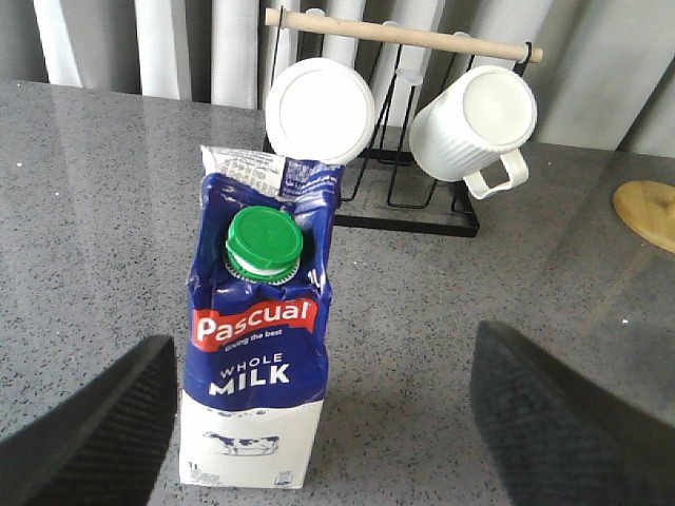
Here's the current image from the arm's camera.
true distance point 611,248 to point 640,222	2.7 inches
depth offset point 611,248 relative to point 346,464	8.7 inches
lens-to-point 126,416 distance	3.2 inches
